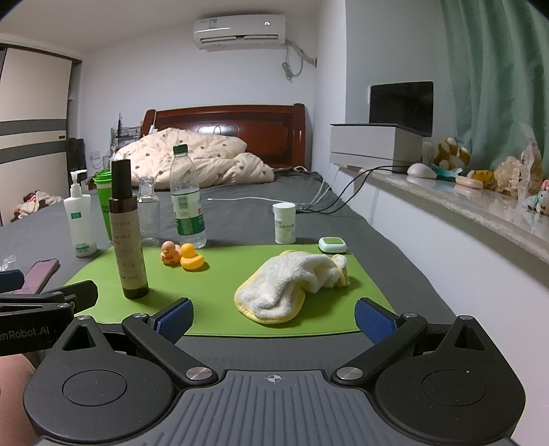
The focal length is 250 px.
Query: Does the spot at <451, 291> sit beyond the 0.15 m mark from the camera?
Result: yes
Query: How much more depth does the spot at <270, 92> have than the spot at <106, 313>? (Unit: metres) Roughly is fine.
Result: 1.77 m
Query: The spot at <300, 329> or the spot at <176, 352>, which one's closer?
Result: the spot at <176, 352>
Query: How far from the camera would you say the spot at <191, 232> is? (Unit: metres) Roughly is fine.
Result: 0.54 m
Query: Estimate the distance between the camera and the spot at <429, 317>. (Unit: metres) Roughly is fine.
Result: 0.31 m
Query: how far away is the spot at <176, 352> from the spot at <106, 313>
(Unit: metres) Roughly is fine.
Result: 0.32 m
